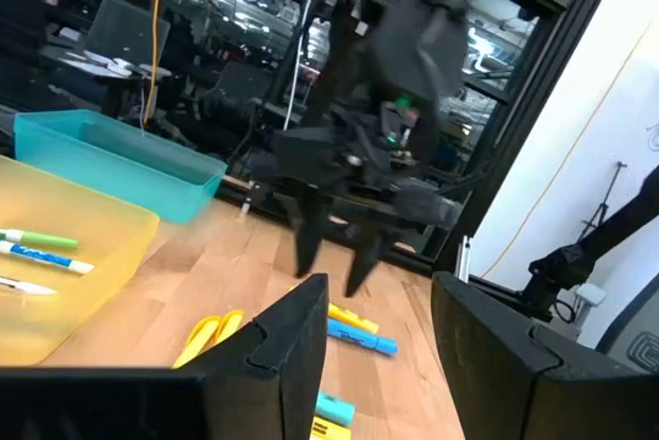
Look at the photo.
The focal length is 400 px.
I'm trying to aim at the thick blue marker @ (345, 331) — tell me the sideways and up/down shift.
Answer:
Left by 1.0 cm and down by 22.2 cm.
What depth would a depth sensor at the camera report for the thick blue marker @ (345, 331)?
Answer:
About 46.4 cm.
